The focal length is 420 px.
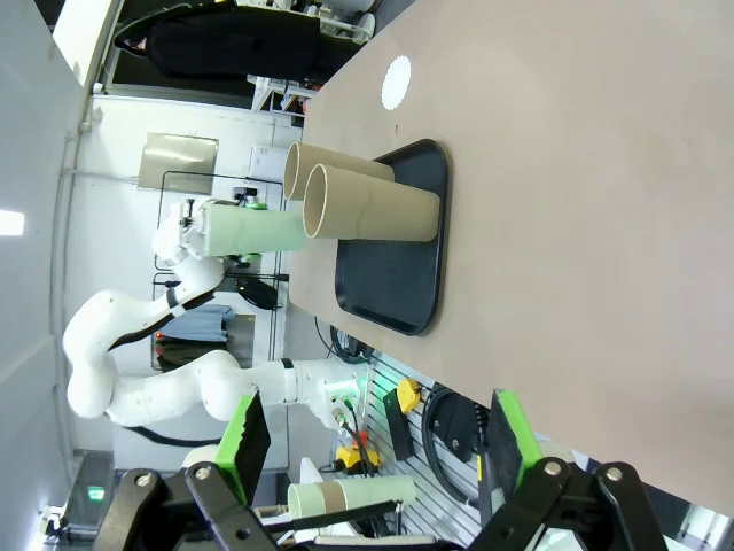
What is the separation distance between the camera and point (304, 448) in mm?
4226

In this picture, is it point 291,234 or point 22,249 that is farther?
point 22,249

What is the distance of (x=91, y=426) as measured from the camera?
12.100 ft

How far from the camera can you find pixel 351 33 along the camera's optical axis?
2.822 meters

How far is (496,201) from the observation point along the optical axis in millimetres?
425

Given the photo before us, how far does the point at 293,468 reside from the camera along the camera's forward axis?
181.01 inches

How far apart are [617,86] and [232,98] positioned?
4.556 m

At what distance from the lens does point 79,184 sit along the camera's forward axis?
3527mm

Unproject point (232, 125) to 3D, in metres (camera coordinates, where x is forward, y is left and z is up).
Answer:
(4.065, 1.476, 1.716)

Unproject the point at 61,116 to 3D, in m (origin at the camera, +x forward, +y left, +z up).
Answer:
(2.832, 2.836, 1.556)

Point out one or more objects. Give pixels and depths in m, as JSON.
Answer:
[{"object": "table", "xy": [574, 172], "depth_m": 0.329}]

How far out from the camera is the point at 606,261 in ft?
0.981

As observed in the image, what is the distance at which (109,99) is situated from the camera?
3540 millimetres

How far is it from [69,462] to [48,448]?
0.551 meters

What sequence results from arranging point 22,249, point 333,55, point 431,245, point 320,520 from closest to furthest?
point 431,245 < point 320,520 < point 333,55 < point 22,249

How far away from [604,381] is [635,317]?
0.193 feet

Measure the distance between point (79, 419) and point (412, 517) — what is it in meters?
4.476

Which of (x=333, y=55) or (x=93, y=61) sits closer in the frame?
(x=333, y=55)
